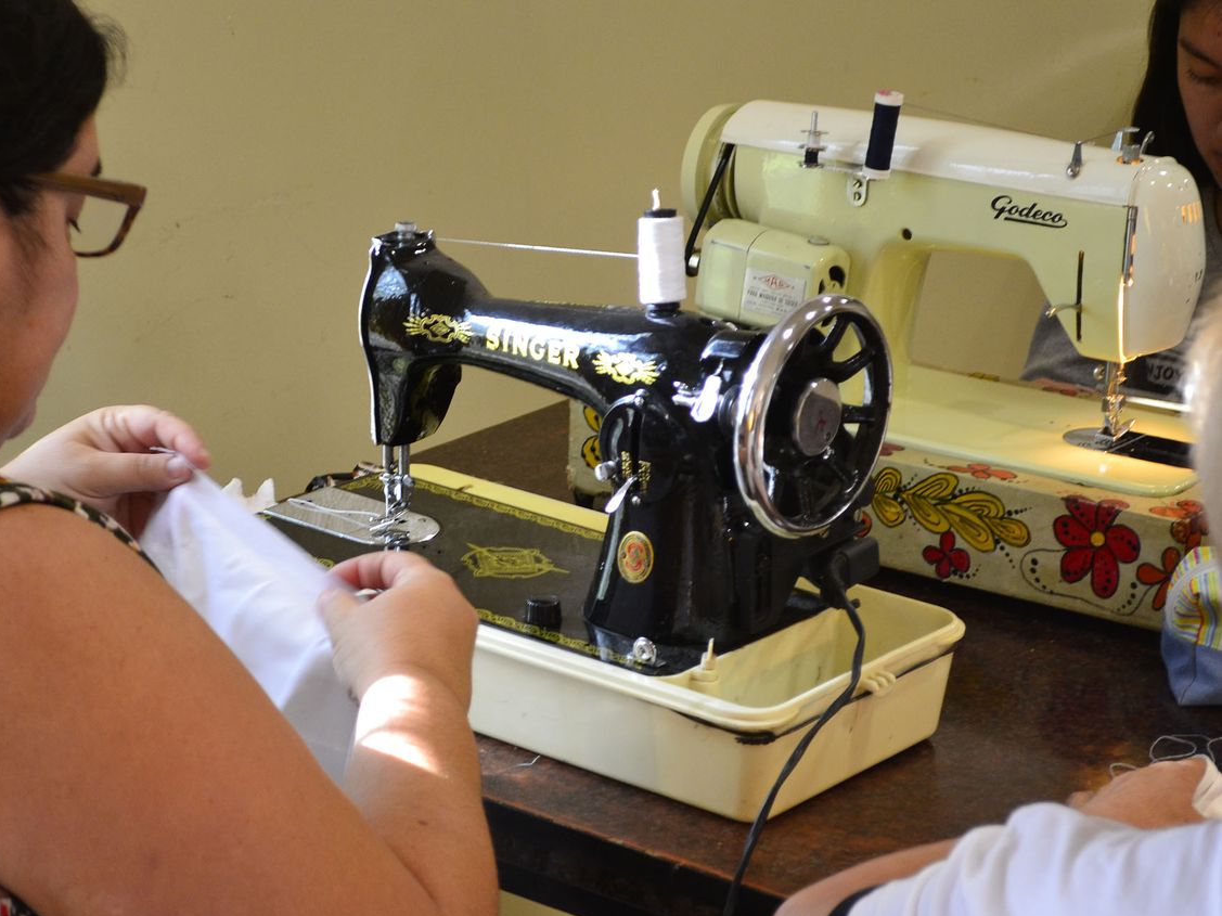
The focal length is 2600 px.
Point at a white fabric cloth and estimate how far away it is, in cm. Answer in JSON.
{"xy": [256, 606], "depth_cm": 139.3}
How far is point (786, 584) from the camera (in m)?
1.495
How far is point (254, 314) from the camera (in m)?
2.114
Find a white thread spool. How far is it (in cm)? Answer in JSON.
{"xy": [661, 254], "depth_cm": 149.4}
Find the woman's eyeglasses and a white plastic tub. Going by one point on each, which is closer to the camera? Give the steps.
Woman's eyeglasses: at (99, 210), depth ≈ 126.1 cm
White plastic tub: at (730, 709), depth ≈ 140.6 cm
Comparison: 126.1 < 140.6
Closer: woman's eyeglasses
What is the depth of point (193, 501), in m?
1.463
